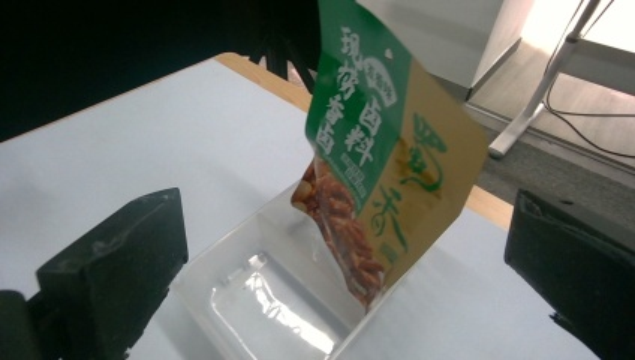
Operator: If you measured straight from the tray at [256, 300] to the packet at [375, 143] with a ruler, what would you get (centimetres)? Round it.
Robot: 19
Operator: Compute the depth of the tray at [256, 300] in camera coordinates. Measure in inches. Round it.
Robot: 12
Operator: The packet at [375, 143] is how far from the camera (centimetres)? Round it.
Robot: 22
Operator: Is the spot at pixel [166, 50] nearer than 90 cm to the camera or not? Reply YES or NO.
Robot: NO
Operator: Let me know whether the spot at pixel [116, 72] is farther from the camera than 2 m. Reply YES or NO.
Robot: NO
